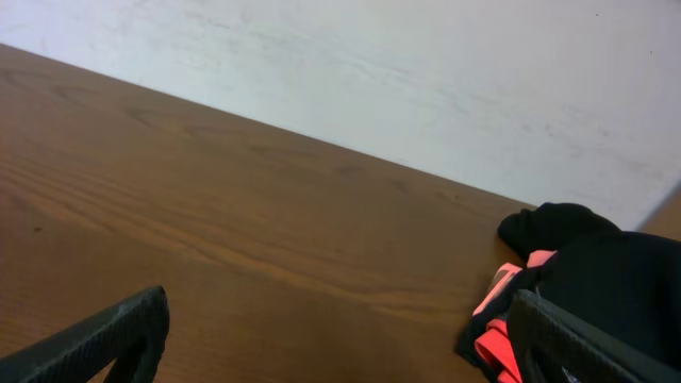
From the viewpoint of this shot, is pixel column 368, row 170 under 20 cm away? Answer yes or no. no
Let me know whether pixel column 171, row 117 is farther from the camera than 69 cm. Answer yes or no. no
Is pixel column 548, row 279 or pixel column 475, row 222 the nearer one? pixel column 548, row 279
